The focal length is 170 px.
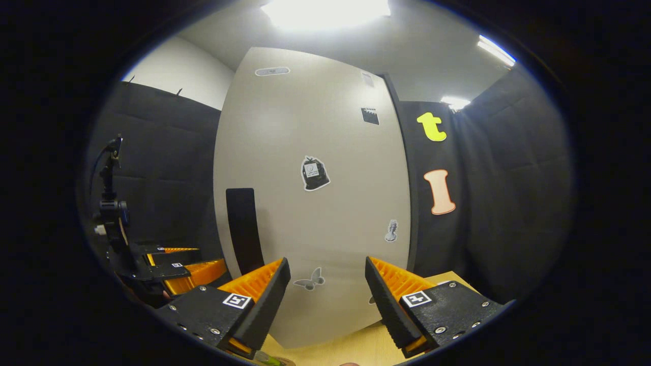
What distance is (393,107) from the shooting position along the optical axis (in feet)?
1.074

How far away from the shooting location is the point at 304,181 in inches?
8.25

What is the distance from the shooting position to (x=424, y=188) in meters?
0.809

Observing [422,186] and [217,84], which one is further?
[217,84]

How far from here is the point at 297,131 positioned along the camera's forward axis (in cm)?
21.0

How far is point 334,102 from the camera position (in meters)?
0.246

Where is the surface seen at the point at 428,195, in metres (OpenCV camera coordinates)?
(0.583, 0.055, 0.790)

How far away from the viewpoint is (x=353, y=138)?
0.835 feet

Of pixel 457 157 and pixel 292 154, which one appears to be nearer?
pixel 292 154

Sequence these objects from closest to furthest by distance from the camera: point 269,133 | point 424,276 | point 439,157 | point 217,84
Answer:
point 269,133 → point 424,276 → point 439,157 → point 217,84

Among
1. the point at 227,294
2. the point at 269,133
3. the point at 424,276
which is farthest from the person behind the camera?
the point at 424,276

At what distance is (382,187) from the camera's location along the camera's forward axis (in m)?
0.274

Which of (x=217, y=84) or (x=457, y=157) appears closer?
(x=457, y=157)

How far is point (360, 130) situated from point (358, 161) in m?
0.068

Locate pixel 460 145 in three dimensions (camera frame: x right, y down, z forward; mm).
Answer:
(919, -322, 798)

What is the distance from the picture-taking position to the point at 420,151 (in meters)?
0.877

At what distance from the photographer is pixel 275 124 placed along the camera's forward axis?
7.73 inches

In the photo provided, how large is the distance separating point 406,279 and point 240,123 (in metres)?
0.252

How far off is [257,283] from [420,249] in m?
0.890

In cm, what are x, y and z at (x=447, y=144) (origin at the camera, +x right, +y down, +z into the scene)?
(82.0, -32.8, 83.4)

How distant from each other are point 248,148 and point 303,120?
9.2 cm

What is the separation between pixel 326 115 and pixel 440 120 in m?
1.147

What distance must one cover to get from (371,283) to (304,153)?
188mm
